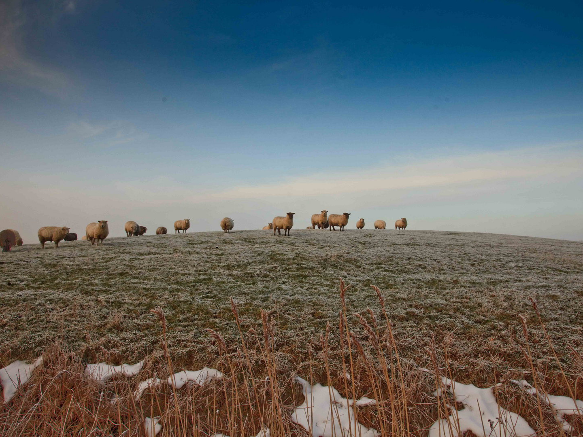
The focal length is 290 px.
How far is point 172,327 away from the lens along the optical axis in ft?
27.5

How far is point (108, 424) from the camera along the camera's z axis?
430 centimetres

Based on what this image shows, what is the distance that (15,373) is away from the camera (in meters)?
6.21

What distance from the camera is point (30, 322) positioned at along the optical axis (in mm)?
8656

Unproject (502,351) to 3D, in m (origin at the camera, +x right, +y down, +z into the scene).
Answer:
(5.22, 3.32, 7.10)

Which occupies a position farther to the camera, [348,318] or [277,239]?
[277,239]

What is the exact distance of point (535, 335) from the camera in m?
7.92

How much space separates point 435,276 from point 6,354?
583 inches

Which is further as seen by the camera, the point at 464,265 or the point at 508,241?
the point at 508,241

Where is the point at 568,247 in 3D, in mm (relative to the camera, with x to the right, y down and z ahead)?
(21498, 2333, 22222)

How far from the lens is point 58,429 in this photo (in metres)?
3.76

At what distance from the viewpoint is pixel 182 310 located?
9572 mm

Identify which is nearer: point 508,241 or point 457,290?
point 457,290

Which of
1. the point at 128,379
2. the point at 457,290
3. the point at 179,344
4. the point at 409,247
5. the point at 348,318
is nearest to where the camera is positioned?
the point at 128,379

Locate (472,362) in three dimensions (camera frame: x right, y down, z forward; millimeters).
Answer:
(4240, 3392, 6715)

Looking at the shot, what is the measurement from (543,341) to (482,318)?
151 cm

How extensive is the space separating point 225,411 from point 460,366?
514 cm

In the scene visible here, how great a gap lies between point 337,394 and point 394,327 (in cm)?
335

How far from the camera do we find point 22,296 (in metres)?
10.5

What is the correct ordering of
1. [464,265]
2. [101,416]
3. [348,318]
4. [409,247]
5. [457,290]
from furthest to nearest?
[409,247] > [464,265] > [457,290] > [348,318] > [101,416]

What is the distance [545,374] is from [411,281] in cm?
692

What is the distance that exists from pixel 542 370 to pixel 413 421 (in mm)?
4133

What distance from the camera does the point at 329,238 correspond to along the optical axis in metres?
23.9
